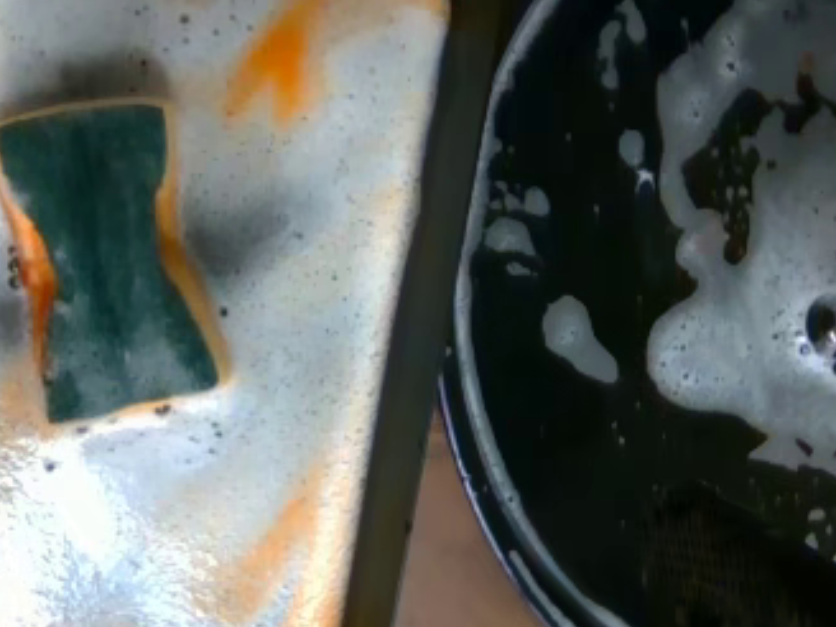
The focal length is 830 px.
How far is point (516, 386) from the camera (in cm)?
29.2
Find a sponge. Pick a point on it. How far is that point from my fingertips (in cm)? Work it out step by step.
Where the fingertips would meet: pixel (303, 518), depth ≈ 9.5 cm
Sponge: pixel (100, 263), depth ≈ 23.5 cm
Ahead = object depth - fingertip depth = 23.5 - 9.5 = 14.0 cm
Right of the fingertips ≈ -5.9 cm
Down from the fingertips ≈ -2.3 cm
Total distance = sqrt(ahead^2 + right^2 + down^2) = sqrt(14.0^2 + (-5.9)^2 + (-2.3)^2) = 15.4 cm
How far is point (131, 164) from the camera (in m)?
0.236
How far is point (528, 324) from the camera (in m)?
0.292
